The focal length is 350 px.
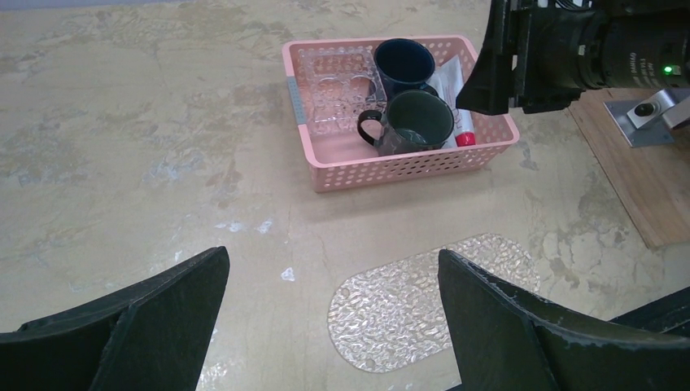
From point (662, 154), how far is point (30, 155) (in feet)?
3.21

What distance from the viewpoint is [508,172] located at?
21.77 inches

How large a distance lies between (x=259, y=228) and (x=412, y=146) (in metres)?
0.22

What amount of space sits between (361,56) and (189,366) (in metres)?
0.51

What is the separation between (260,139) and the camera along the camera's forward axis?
0.51 m

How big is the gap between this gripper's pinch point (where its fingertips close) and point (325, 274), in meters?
0.30

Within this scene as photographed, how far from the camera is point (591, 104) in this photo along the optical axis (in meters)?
0.65

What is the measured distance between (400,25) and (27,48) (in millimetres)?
607

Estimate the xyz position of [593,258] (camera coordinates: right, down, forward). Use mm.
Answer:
(356, 90, 507)

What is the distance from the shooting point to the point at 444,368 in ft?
1.34

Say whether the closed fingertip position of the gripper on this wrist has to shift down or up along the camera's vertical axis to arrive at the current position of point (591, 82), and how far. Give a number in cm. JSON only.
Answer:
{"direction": "up", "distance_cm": 11.1}

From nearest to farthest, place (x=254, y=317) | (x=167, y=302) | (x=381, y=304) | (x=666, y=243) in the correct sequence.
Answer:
(x=167, y=302) → (x=254, y=317) → (x=381, y=304) → (x=666, y=243)

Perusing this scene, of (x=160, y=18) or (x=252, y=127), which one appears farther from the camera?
(x=160, y=18)

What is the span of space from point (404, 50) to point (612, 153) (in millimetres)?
403

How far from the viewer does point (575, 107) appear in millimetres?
637

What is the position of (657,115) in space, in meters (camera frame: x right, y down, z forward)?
(0.521, -0.138, 0.589)

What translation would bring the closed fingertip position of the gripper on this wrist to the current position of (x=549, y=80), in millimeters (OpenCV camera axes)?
(175, -122, 143)

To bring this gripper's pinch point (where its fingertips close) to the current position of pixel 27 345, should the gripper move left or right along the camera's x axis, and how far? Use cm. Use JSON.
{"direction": "left", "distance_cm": 4.4}

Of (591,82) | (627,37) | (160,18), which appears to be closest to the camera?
(627,37)

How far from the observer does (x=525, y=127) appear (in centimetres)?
60.2

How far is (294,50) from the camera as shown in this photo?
0.49 metres

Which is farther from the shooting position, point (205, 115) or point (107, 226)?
point (205, 115)

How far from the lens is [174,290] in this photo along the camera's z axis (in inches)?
3.99

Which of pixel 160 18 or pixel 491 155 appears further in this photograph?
pixel 160 18

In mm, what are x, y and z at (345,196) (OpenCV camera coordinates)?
(-6, 0, 489)

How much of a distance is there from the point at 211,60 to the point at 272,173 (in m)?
0.23

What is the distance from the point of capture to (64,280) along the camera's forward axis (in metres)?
0.39
